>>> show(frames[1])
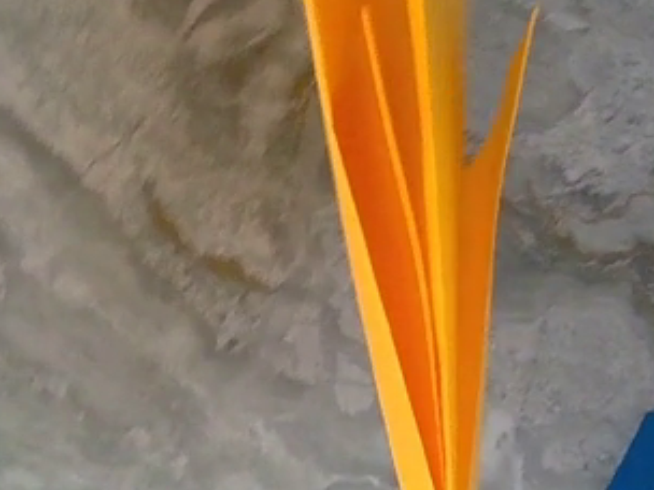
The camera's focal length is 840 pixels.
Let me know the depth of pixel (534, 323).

24.3 cm.

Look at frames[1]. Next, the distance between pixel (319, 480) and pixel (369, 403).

2.4 cm.

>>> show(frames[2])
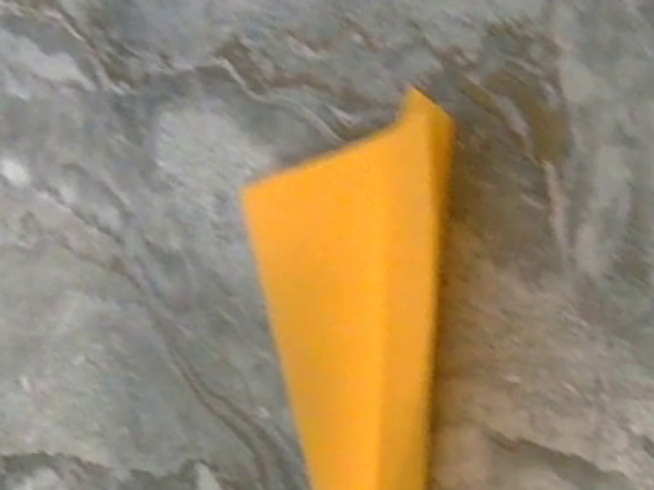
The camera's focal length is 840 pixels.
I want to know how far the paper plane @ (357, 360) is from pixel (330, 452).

3.4 cm.

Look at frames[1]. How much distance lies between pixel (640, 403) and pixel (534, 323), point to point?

5.0 cm.

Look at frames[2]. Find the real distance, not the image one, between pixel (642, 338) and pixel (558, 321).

2.0 cm.

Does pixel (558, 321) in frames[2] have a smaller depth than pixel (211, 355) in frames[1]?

Yes.

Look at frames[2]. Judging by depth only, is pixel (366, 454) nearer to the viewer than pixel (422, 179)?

No.

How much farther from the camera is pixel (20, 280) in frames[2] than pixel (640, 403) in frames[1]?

16.2 cm.

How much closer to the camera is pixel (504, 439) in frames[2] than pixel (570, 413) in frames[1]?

6.4 cm.

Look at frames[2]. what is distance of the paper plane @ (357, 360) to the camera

21.4 cm.

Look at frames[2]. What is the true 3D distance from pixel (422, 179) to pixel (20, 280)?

29.2 cm.

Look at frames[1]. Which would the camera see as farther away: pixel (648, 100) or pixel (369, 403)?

Pixel (648, 100).

